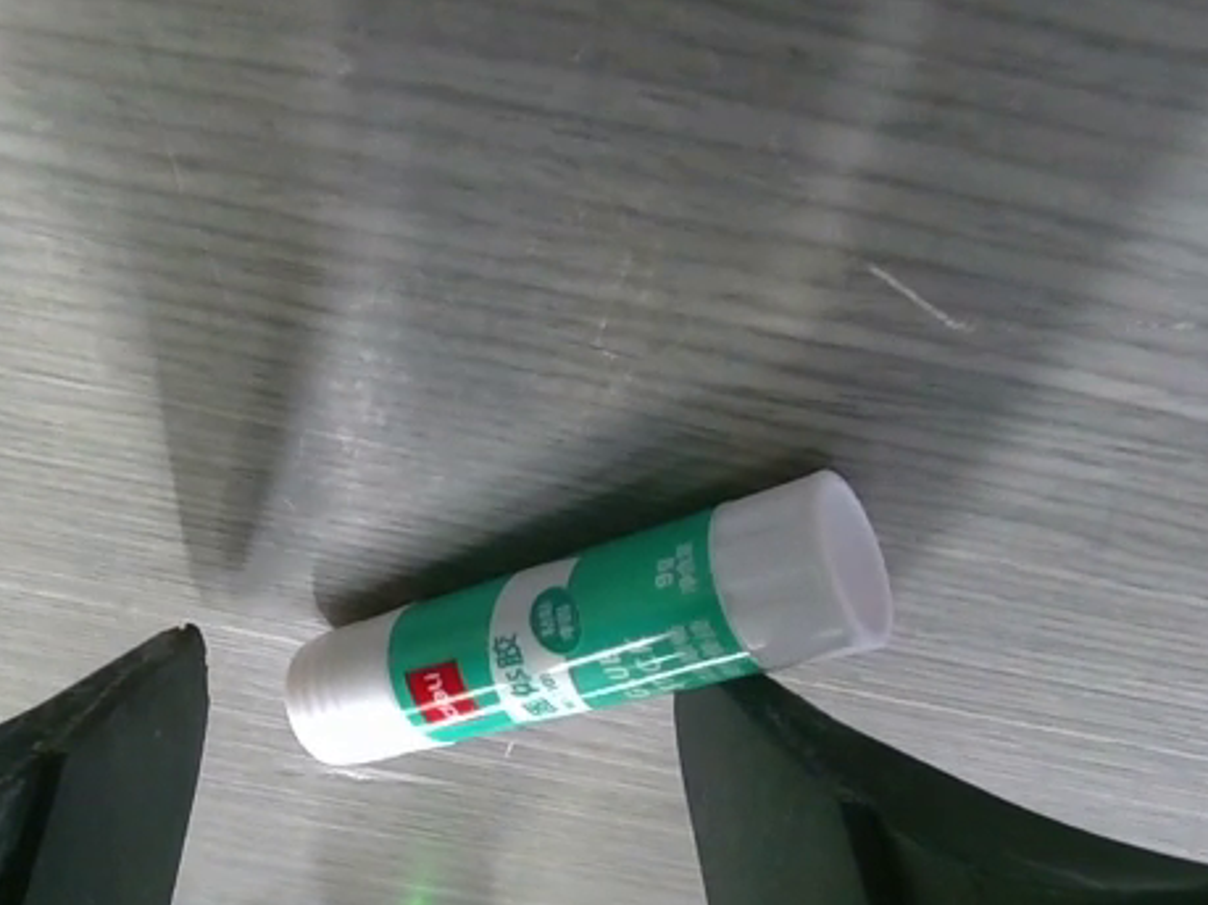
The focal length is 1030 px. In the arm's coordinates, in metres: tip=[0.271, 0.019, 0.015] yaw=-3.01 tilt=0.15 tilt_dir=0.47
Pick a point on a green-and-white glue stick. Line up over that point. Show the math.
Green-and-white glue stick: at (764, 582)
Where the gripper would land: (437, 654)
Error right in the image ≈ 0.037 m
Error up in the image ≈ 0.038 m
Image right, in the arm's axes = (cos(yaw), sin(yaw)) = (cos(-3.01), sin(-3.01)) = (-0.991, -0.131)
Image up, in the arm's axes = (-sin(yaw), cos(yaw)) = (0.131, -0.991)
Move = error right × image right + error up × image up = 0.037 × (-0.991, -0.131) + 0.038 × (0.131, -0.991) = (-0.032, -0.043) m
New position = tip + move = (0.271, 0.019) + (-0.032, -0.043) = (0.239, -0.024) m
Length of the move = √((-0.032)² + (-0.043)²) = 0.054 m
Already lined up (within 0.02 m)? 0.054 ≥ 0.02, so no
